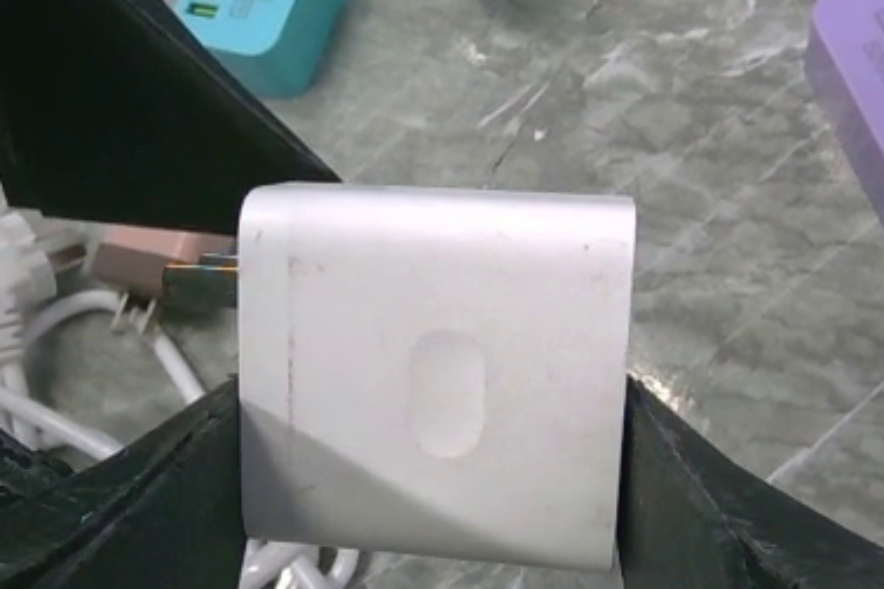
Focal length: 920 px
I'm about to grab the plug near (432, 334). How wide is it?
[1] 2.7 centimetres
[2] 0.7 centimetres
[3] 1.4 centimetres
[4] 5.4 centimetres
4

